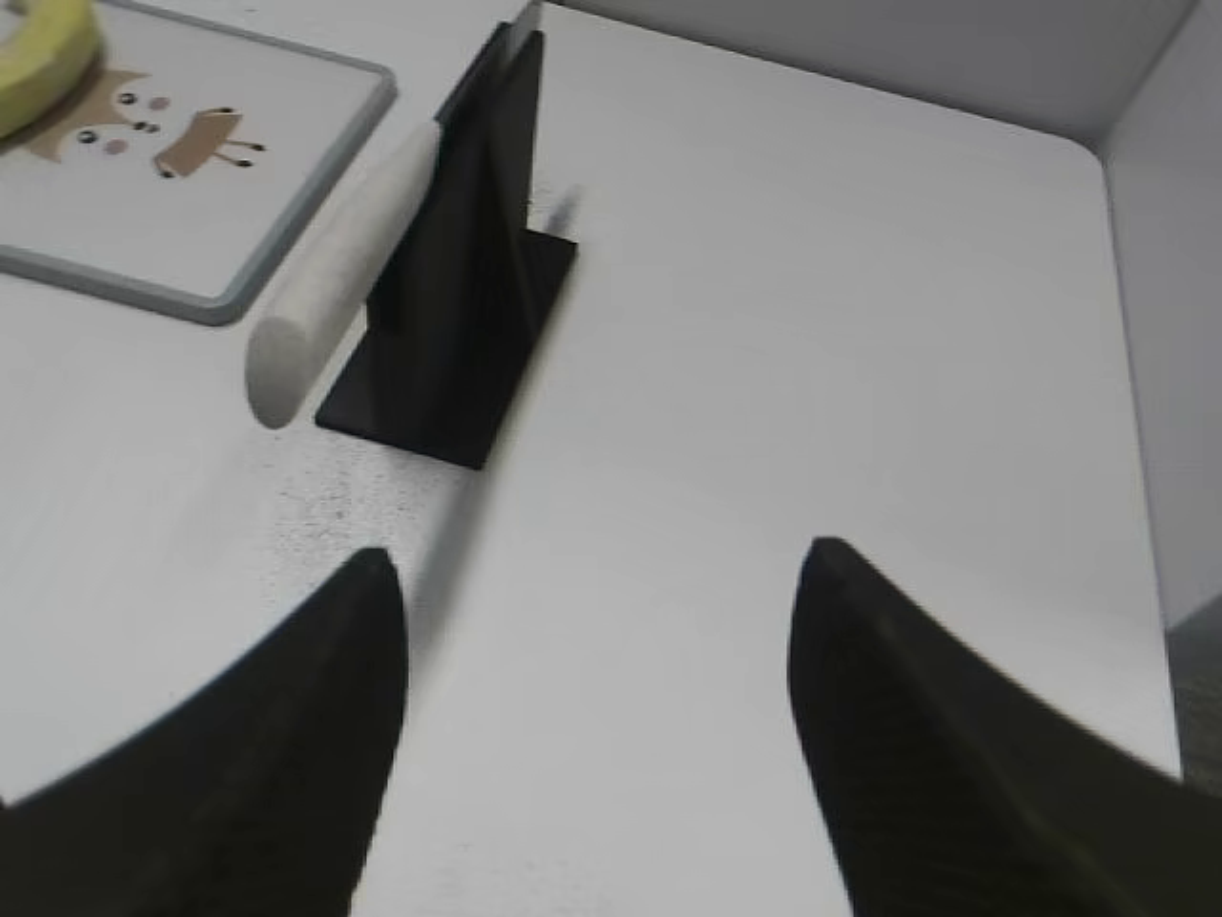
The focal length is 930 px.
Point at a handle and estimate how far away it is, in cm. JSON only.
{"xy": [294, 339], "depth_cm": 25.5}
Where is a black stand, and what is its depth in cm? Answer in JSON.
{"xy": [464, 295], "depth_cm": 40.9}
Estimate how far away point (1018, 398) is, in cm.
48.2
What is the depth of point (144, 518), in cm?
37.6
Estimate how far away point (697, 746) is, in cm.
35.0
